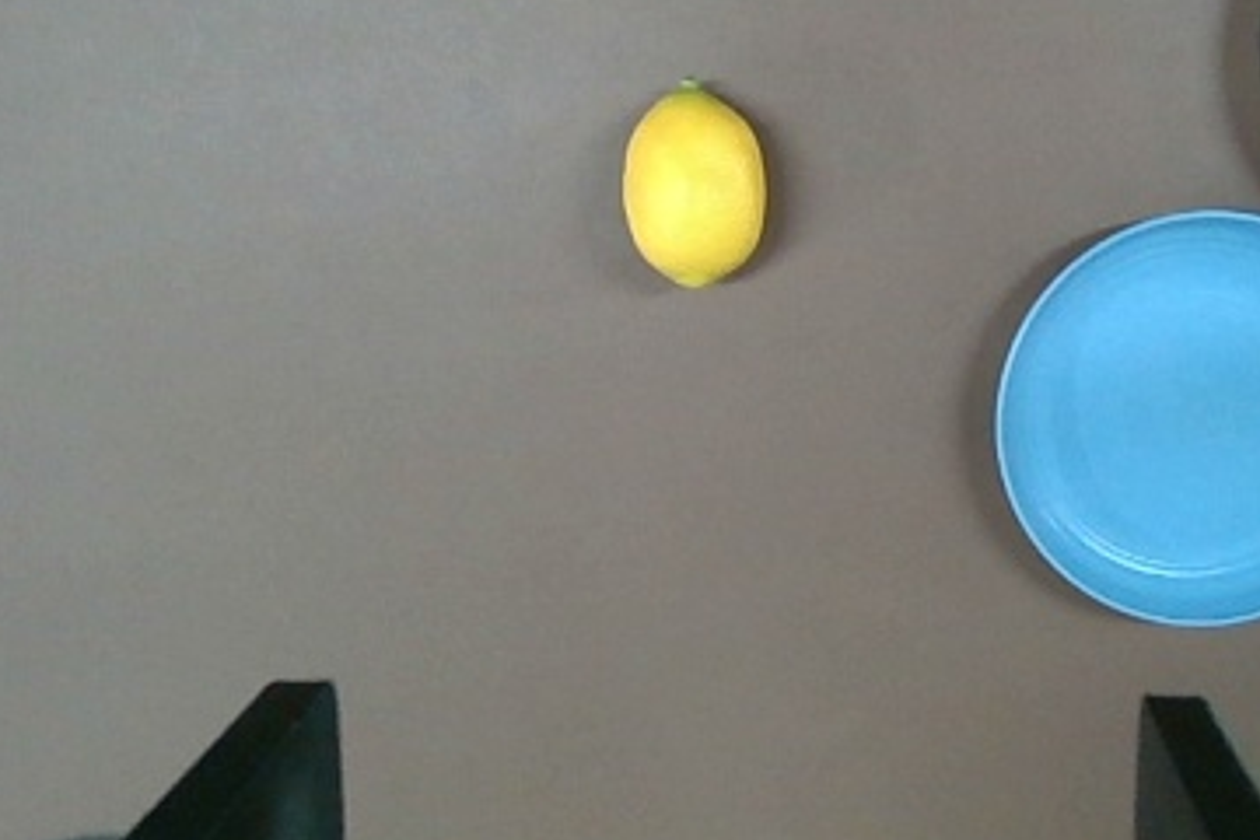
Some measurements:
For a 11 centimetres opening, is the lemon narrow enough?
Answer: yes
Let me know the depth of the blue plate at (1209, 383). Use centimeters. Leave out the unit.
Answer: 64.8
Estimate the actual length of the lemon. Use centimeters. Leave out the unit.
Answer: 9.0
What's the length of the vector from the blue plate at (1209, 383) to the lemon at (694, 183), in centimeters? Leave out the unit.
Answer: 26.5
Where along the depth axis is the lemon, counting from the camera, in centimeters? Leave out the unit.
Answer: 58.4
